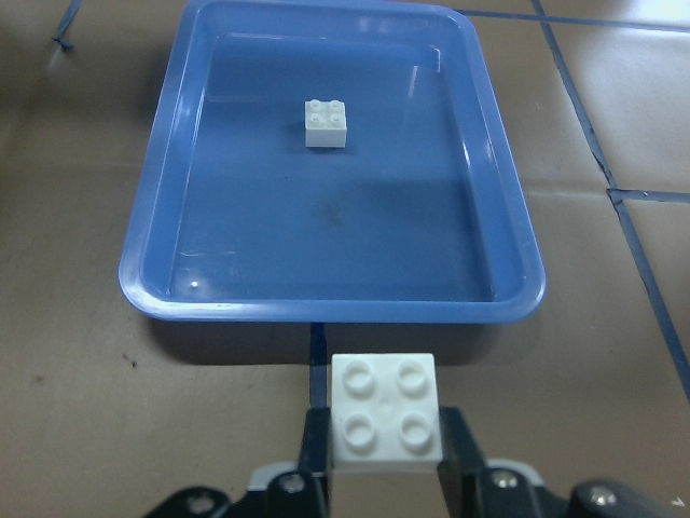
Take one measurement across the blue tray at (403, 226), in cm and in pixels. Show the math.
Actual size: about 26.0 cm
Edge pixels: (145, 159), (512, 162)
Size in pixels = sqrt((512 - 145)^2 + (162 - 159)^2) = 367 px
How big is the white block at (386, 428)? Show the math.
Actual size: about 3.3 cm
Edge pixels: (386, 354), (386, 471)
Size in pixels = 471 - 354 = 117 px
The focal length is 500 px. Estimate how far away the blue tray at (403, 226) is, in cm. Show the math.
Distance from the camera = focal length * actual size / size in pixels = 500 * 26.0 / 367 = 35.4 cm
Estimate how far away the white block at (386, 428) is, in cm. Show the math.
Distance from the camera = focal length * actual size / size in pixels = 500 * 3.3 / 117 = 14.1 cm
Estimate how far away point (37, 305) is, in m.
0.31
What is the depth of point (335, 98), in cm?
44.1
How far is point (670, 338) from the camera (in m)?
0.34
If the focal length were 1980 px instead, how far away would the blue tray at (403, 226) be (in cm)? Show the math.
Distance from the camera = focal length * actual size / size in pixels = 1980 * 26.0 / 367 = 140.3 cm
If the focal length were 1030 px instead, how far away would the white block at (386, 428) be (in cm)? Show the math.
Distance from the camera = focal length * actual size / size in pixels = 1030 * 3.3 / 117 = 29.1 cm
